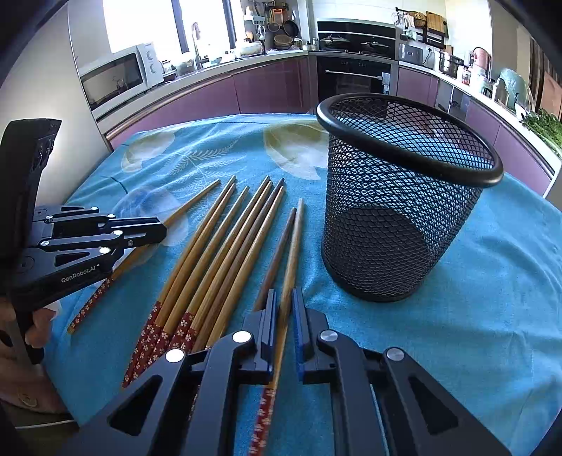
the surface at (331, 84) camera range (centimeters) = 171.7
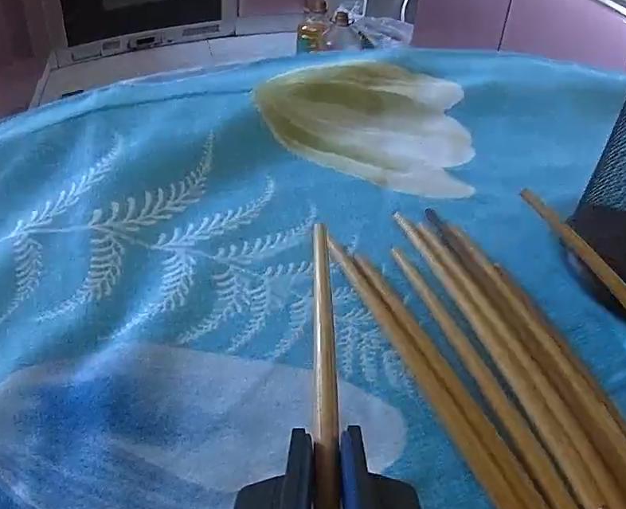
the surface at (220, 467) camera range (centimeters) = 13.1
